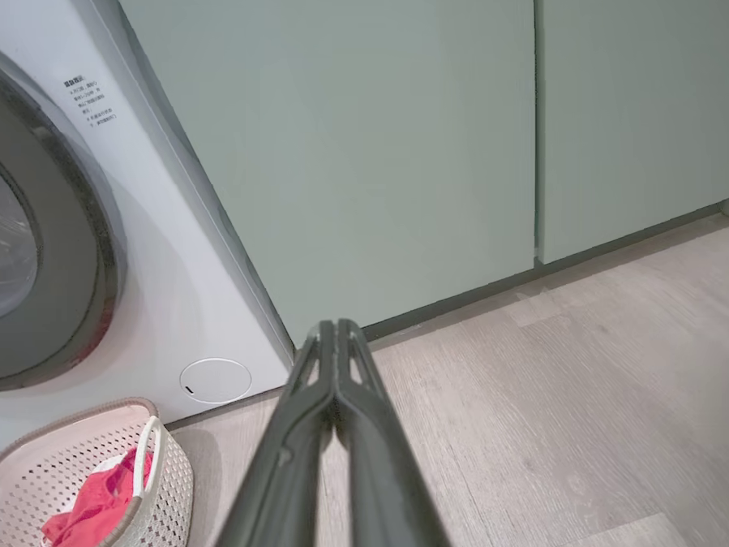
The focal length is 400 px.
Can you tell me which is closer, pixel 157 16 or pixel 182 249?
pixel 157 16

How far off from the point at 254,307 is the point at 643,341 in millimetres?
597

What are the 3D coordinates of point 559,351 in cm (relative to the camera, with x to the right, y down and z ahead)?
(31.3, 12.5, 65.2)

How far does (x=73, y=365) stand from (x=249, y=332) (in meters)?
0.246

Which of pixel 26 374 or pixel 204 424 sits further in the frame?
pixel 204 424

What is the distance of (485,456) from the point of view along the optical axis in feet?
1.763

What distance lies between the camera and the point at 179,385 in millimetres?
634

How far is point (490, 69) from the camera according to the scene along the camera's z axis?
1.644ft

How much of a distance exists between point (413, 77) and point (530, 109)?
168mm

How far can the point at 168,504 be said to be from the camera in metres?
0.493

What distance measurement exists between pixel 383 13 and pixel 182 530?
698 mm

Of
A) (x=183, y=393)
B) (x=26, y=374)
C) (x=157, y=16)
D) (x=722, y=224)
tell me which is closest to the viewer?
(x=157, y=16)

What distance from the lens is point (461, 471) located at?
20.79 inches

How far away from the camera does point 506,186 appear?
1.950 ft

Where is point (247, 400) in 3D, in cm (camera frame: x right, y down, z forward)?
(-22.0, 24.1, 72.4)

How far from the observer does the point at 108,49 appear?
386 millimetres

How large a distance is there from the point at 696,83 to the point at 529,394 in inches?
19.26

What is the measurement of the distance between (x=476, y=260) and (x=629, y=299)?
0.283 meters

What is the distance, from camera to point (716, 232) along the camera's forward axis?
0.777 m

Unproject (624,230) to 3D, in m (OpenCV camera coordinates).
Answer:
(0.433, -0.071, 0.694)

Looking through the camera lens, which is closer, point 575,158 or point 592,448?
point 592,448

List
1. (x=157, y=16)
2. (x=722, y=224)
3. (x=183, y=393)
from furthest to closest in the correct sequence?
(x=722, y=224) → (x=183, y=393) → (x=157, y=16)

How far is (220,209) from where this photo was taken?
0.518 meters
